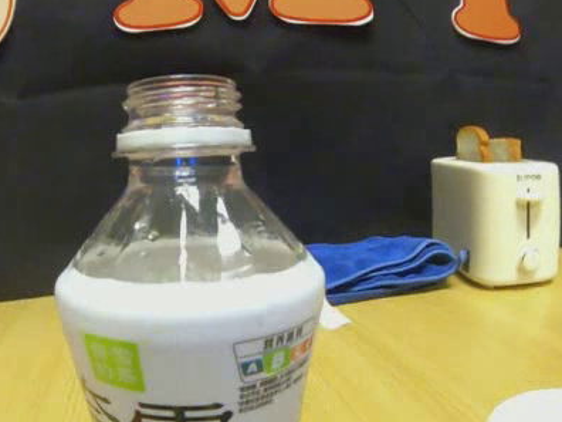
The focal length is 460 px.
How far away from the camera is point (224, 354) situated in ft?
0.24

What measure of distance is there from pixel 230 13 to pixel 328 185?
11.23 inches

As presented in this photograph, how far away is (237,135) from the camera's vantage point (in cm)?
9.2

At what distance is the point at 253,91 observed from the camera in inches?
21.78

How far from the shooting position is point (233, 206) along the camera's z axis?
8.9 centimetres

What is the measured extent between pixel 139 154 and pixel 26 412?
0.906ft

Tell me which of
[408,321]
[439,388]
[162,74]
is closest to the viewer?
[439,388]

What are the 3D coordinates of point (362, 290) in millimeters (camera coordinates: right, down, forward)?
(89, 94, 472)

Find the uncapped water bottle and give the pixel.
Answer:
(193, 397)

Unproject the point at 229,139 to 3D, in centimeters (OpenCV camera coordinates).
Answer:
(-1.0, -1.6, 9.1)

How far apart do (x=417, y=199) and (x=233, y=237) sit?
619mm

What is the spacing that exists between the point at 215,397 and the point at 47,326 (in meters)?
0.44

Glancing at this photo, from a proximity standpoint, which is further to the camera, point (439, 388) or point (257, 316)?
point (439, 388)

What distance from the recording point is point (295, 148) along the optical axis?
1.920 ft

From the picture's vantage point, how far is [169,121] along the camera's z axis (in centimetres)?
8.8

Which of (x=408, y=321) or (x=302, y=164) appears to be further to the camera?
(x=302, y=164)

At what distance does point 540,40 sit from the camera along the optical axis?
0.60m

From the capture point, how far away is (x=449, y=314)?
1.350 ft
